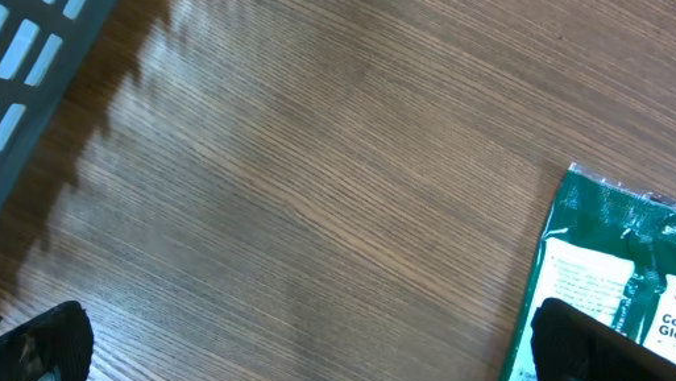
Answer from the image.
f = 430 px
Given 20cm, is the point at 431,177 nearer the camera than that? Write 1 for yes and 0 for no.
0
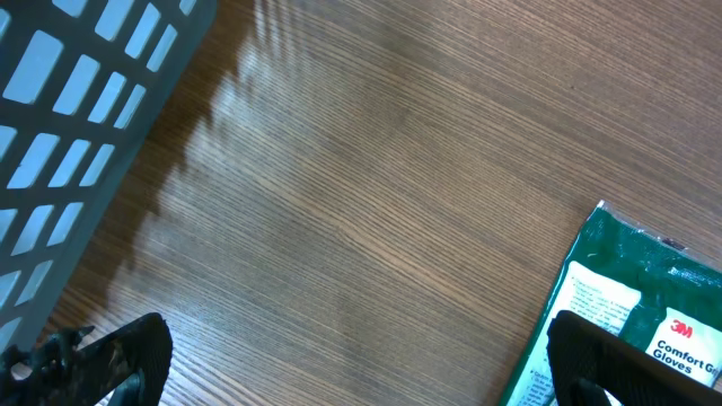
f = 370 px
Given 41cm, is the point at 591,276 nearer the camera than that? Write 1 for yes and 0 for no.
1
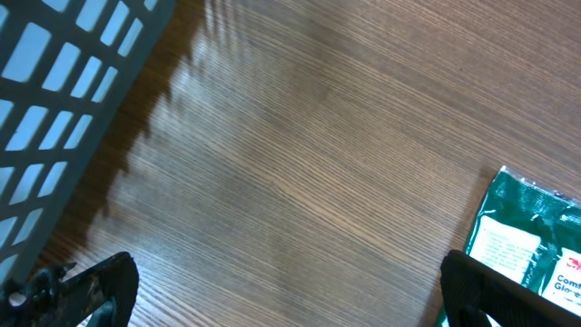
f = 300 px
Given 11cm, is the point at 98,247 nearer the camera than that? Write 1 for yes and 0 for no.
0
